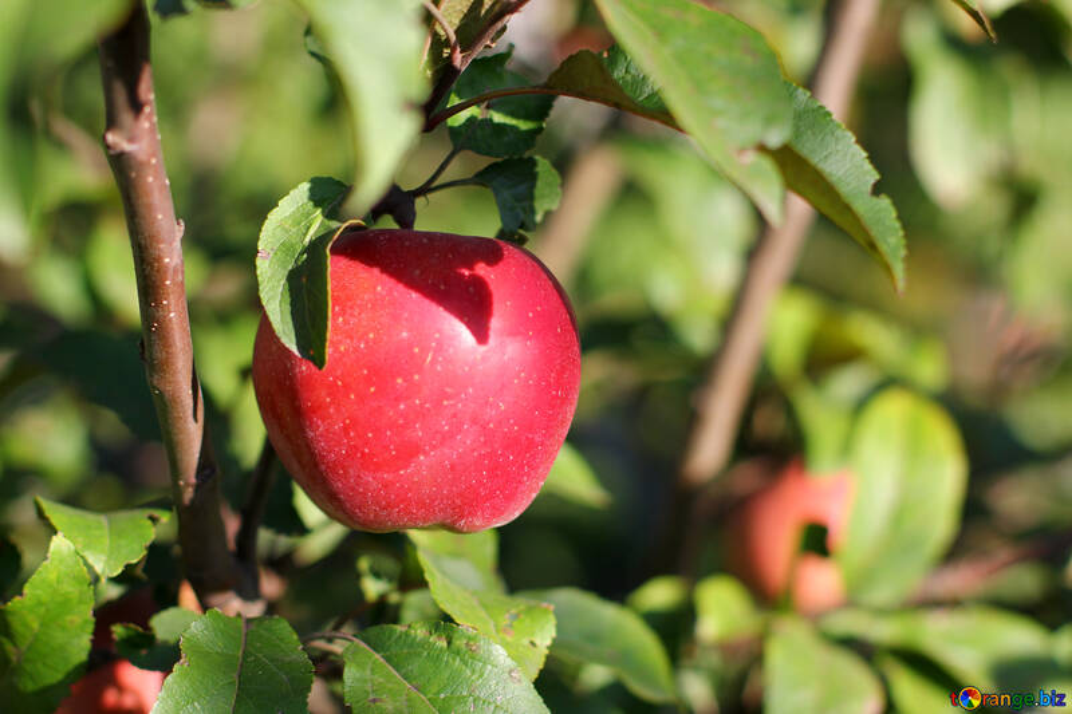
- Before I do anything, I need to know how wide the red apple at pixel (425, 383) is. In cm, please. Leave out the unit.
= 8
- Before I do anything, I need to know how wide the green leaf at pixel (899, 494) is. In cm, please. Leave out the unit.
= 4
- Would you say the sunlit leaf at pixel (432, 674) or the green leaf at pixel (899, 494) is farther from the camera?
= green leaf
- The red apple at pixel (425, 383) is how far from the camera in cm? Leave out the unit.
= 33
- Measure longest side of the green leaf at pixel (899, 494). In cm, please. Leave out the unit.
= 8
